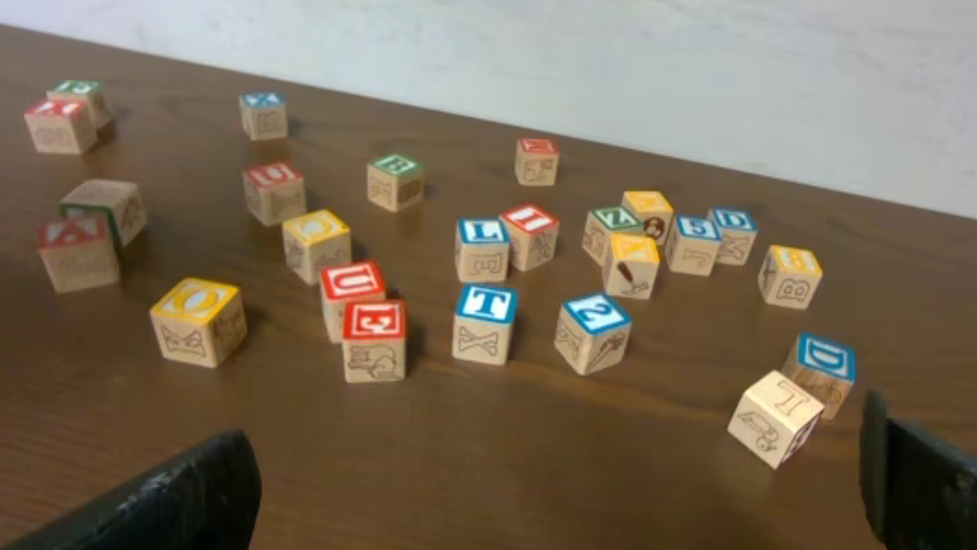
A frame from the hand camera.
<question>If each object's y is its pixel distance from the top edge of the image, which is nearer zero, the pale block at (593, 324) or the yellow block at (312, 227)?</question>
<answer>The yellow block</answer>
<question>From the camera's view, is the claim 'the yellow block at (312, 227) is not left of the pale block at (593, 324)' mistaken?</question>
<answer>Yes</answer>
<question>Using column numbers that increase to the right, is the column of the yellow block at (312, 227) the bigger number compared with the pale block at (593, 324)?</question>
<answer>No</answer>
